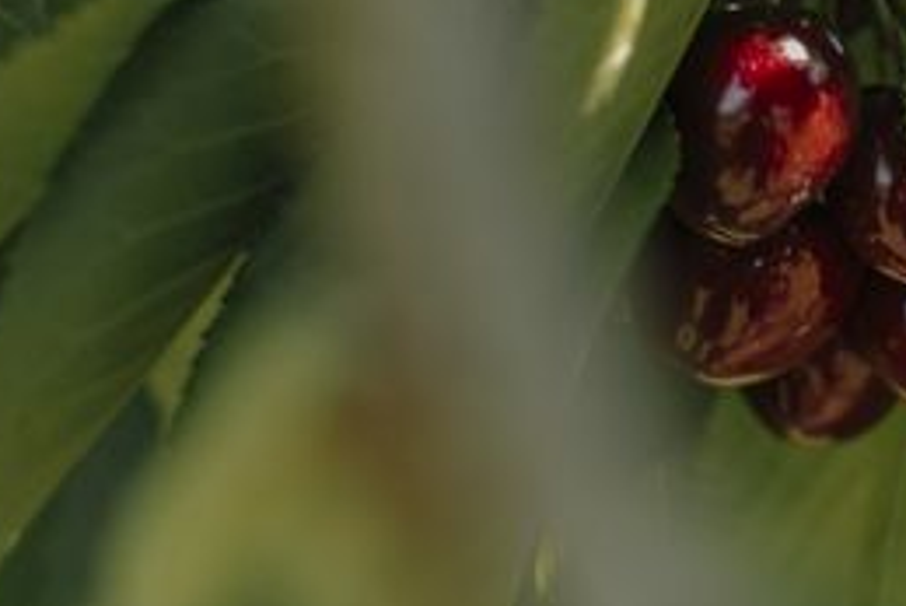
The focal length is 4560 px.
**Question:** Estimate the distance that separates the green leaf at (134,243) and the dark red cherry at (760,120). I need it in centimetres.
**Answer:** 7.7cm

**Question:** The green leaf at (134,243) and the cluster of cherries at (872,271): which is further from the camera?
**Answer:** the cluster of cherries

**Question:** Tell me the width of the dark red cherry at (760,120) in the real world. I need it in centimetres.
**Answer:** 2.4cm

